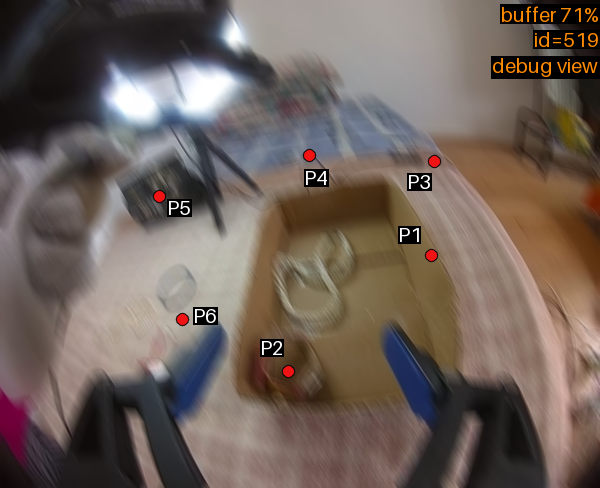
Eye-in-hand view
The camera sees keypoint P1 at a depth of 19.4 cm.
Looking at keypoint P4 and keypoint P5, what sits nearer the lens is keypoint P5.
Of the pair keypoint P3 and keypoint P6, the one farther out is keypoint P3.
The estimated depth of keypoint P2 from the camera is 20.0 cm.
